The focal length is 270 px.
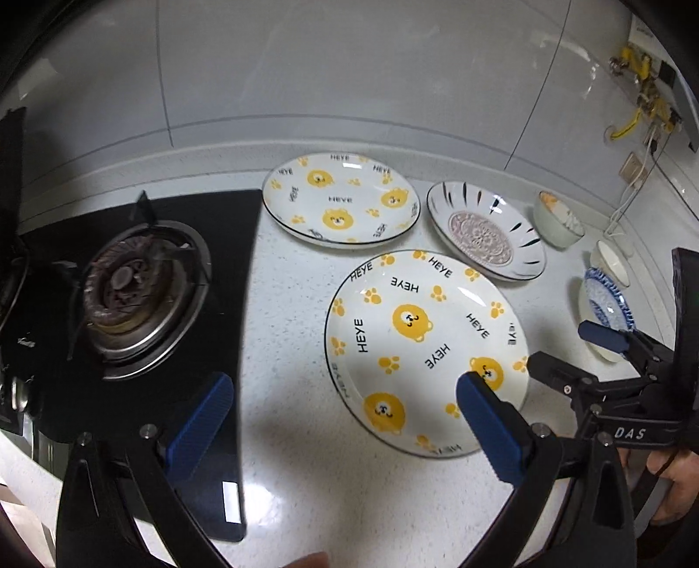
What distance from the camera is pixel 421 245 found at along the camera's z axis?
32.1cm

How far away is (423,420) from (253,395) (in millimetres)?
141

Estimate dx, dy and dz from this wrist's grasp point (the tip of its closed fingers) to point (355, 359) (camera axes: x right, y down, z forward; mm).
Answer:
(8, 19, 90)

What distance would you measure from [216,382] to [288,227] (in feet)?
0.657

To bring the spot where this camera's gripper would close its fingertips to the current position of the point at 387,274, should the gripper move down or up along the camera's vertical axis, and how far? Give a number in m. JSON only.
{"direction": "up", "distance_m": 0.055}

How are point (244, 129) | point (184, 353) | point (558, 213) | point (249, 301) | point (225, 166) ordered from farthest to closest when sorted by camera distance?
point (558, 213) → point (225, 166) → point (244, 129) → point (249, 301) → point (184, 353)

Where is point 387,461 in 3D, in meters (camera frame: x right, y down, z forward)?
(0.033, 0.132, 0.182)

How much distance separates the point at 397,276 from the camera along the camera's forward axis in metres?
0.267

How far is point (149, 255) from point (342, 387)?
9.33 inches

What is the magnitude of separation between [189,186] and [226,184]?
0.207 feet

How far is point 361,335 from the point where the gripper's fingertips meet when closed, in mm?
106

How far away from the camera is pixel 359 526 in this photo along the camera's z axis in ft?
0.489

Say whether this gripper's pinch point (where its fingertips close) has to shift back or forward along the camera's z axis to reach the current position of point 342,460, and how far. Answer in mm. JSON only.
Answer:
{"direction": "forward", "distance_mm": 49}

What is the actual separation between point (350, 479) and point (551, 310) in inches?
13.03

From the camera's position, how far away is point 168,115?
0.267 meters

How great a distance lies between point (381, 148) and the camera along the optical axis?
364 mm

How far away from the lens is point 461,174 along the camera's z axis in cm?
40.5

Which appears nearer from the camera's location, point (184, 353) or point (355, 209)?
point (184, 353)

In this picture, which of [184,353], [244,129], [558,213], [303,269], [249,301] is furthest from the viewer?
[558,213]

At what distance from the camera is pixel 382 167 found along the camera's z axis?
36.4 cm

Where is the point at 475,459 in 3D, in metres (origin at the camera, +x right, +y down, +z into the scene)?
(0.115, 0.146, 0.185)

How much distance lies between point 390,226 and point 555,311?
26.4 centimetres

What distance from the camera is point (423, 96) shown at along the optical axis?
29.9 cm

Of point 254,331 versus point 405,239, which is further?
point 405,239

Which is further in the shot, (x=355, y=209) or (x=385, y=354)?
(x=355, y=209)

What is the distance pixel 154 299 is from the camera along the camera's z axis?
0.213 m

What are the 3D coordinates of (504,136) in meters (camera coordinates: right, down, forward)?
(0.272, -0.272, 0.344)
